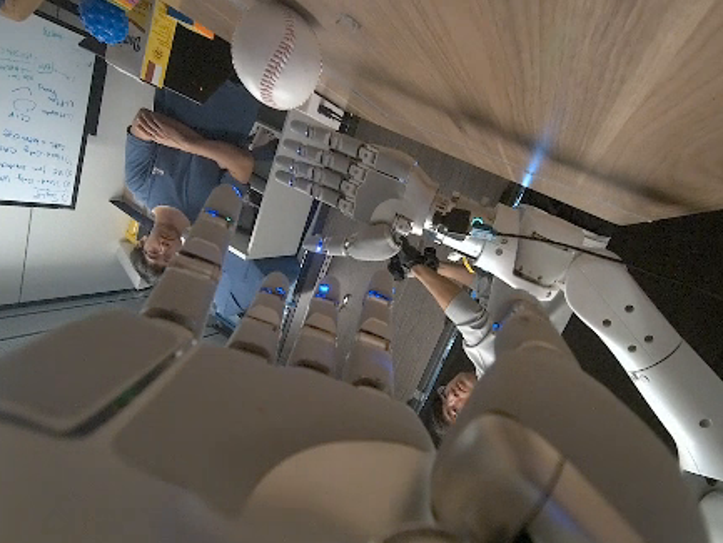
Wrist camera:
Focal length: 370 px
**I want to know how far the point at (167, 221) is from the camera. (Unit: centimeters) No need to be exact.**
I'd estimate 168 centimeters.

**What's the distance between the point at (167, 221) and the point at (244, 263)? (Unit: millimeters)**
About 380 millimeters apart.

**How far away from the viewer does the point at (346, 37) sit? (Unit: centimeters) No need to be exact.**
It's roughly 32 centimeters from the lens.

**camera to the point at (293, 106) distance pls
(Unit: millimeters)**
Somewhere near 328 millimeters.

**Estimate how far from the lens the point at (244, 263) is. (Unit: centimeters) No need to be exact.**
That's 191 centimeters.

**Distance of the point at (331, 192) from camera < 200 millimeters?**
no

